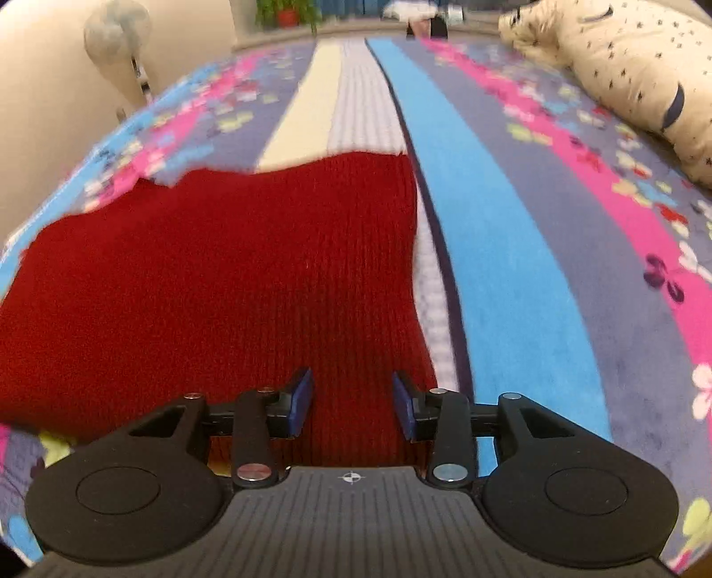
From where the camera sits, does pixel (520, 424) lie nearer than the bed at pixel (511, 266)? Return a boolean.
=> True
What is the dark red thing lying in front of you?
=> It is a piece of dark red cloth.
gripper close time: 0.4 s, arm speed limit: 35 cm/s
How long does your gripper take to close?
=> My gripper takes 0.4 s to close.
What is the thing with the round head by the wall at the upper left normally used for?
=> Blowing air to cool people
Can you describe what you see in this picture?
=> Your black gripper with blue-grey fingertips is held over a dark red cloth on a bed with a colourful striped and flowered cover, with a fan, a plant and a cream patterned pillow farther back.
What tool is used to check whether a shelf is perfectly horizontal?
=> A spirit level
